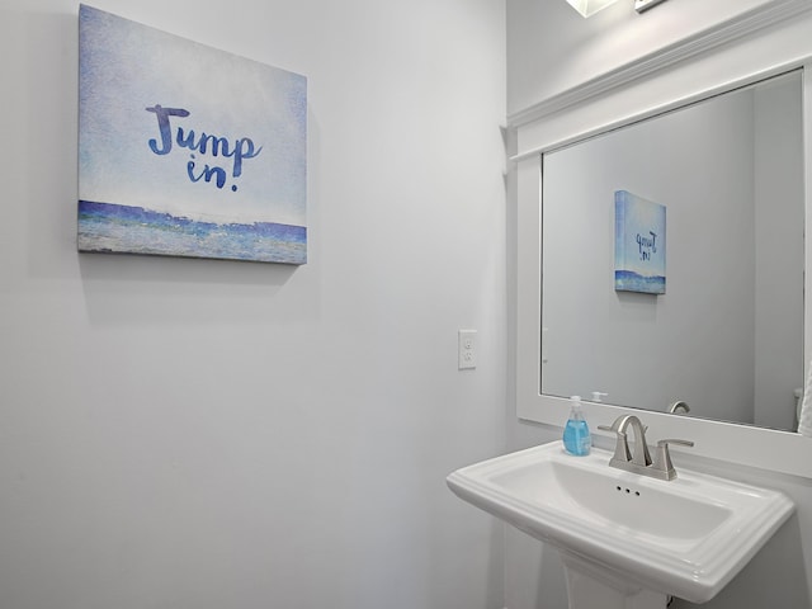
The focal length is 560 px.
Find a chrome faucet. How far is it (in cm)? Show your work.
Location: (641, 451)
Edge pixels: (599, 425), (675, 472)
Span in pixels = sqrt((675 - 599)^2 + (472 - 425)^2) = 89 px
Physical span: about 21.2 cm
Distance from the camera = focal length * physical span / span in pixels = 560 * 21.2 / 89 = 133.4 cm
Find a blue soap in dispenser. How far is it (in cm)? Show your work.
Location: (576, 430)
Edge pixels: (574, 396), (577, 456)
Span in pixels = sqrt((577 - 574)^2 + (456 - 396)^2) = 60 px
Physical span: about 15.6 cm
Distance from the camera = focal length * physical span / span in pixels = 560 * 15.6 / 60 = 145.6 cm
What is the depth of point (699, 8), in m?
1.30
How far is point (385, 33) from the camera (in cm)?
149.3
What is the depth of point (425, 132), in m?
1.58
